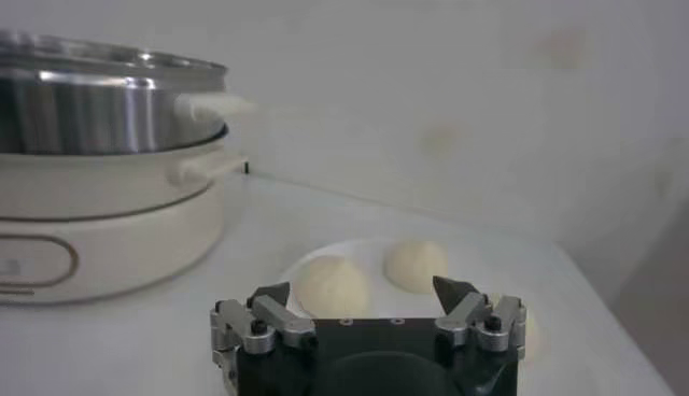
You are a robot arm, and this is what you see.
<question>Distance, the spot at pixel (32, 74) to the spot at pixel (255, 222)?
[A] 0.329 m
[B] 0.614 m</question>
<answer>[A] 0.329 m</answer>
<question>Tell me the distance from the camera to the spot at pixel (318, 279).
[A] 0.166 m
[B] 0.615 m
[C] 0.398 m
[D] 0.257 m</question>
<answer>[C] 0.398 m</answer>
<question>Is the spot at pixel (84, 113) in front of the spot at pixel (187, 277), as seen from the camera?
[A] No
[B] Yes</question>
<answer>[B] Yes</answer>
